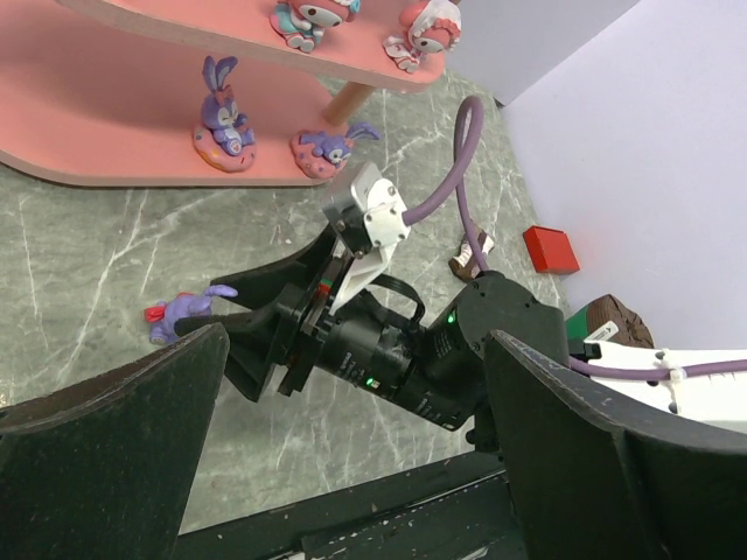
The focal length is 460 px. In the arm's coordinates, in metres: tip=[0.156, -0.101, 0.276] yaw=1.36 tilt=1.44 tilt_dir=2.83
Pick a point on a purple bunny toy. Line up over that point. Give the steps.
Purple bunny toy: at (184, 306)
Spot straight below the gripper: (130, 448)
Gap right in the image ≈ 0.003 m
Gap up in the image ≈ 0.102 m
Image right, in the arm's axes = (cos(yaw), sin(yaw)) = (cos(1.36), sin(1.36)) = (0.209, 0.978)
Image up, in the arm's axes = (-sin(yaw), cos(yaw)) = (-0.978, 0.209)
Move = gap right · image right + gap up · image up = 0.003 · (0.209, 0.978) + 0.102 · (-0.978, 0.209) = (-0.099, 0.024) m
Target = tip + move = (0.156, -0.101) + (-0.099, 0.024) = (0.057, -0.077) m
Length of the move = √((-0.099)² + 0.024²) = 0.102 m
Lined up before the move (within 0.02 m)? 0.102 ≥ 0.02, so no
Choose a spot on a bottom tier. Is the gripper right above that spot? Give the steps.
Bottom tier: at (99, 102)
Spot straight below the gripper: (130, 448)
Gap right in the image ≈ -0.105 m
Gap up in the image ≈ 0.266 m
Image right, in the arm's axes = (cos(yaw), sin(yaw)) = (cos(1.36), sin(1.36)) = (0.209, 0.978)
Image up, in the arm's axes = (-sin(yaw), cos(yaw)) = (-0.978, 0.209)
Move = gap right · image right + gap up · image up = -0.105 · (0.209, 0.978) + 0.266 · (-0.978, 0.209) = (-0.282, -0.047) m
Target = tip + move = (0.156, -0.101) + (-0.282, -0.047) = (-0.126, -0.148) m
Length of the move = √((-0.282)² + (-0.047)²) = 0.286 m
Lined up (within 0.02 m)? 0.286 ≥ 0.02, so no
